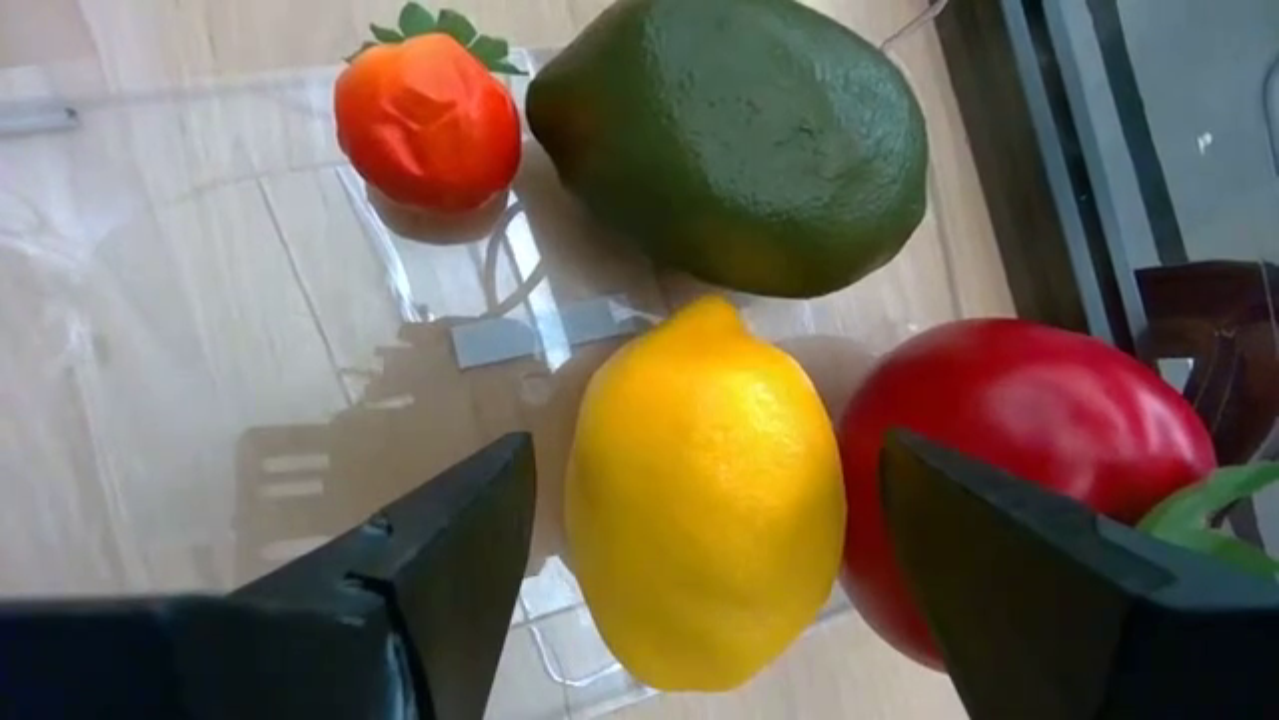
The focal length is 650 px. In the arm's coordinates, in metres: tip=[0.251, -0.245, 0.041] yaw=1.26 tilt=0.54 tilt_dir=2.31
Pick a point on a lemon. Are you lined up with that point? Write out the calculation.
Lemon: pixel (698, 491)
Where the gripper would land: (697, 473)
Offset right in the image ≈ -0.006 m
Offset up in the image ≈ -0.002 m
Image right, in the arm's axes = (cos(yaw), sin(yaw)) = (cos(1.26), sin(1.26)) = (0.306, 0.952)
Image up, in the arm's axes = (-sin(yaw), cos(yaw)) = (-0.952, 0.306)
Move = offset right * image right + offset up * image up = -0.006 * (0.306, 0.952) + (-0.002) * (-0.952, 0.306) = (0.000, -0.006) m
Goal = tip + move = (0.251, -0.245) + (0.000, -0.006) = (0.251, -0.251) m
Length of the move = sqrt(0.000^2 + (-0.006)^2) = 0.006 m
Lined up (within 0.02 m)? 0.006 < 0.02, so yes
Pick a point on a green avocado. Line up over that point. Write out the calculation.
Green avocado: pixel (730, 137)
Where the gripper would land: (697, 473)
Offset right in the image ≈ 0.001 m
Offset up in the image ≈ 0.055 m
Image right, in the arm's axes = (cos(yaw), sin(yaw)) = (cos(1.26), sin(1.26)) = (0.306, 0.952)
Image up, in the arm's axes = (-sin(yaw), cos(yaw)) = (-0.952, 0.306)
Move = offset right * image right + offset up * image up = 0.001 * (0.306, 0.952) + 0.055 * (-0.952, 0.306) = (-0.052, 0.018) m
Goal = tip + move = (0.251, -0.245) + (-0.052, 0.018) = (0.199, -0.227) m
Length of the move = sqrt((-0.052)^2 + 0.018^2) = 0.055 m
Lined up before moving (within 0.02 m)? 0.055 >= 0.02, so no
